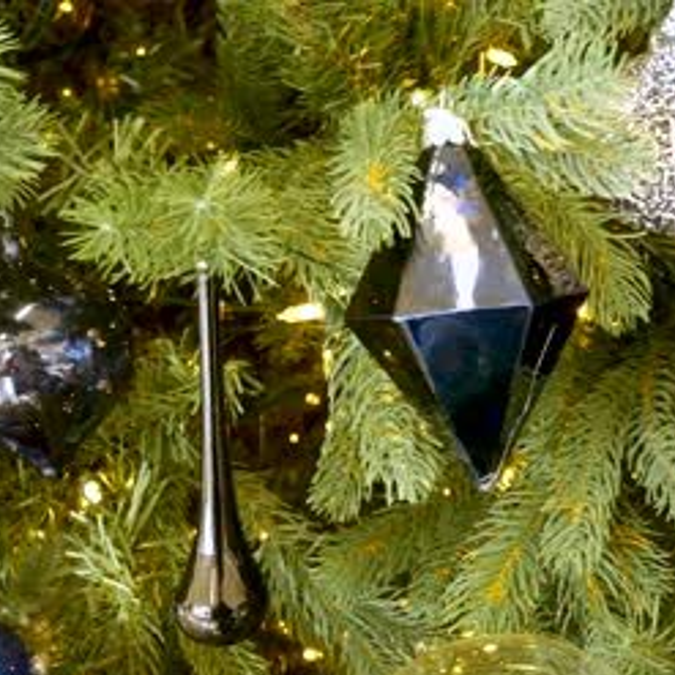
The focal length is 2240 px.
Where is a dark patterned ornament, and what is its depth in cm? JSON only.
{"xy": [468, 301], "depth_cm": 75.1}
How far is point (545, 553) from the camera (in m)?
0.871
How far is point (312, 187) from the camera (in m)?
0.862
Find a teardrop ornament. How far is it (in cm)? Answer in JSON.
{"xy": [219, 526], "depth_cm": 84.0}
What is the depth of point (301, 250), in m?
0.847
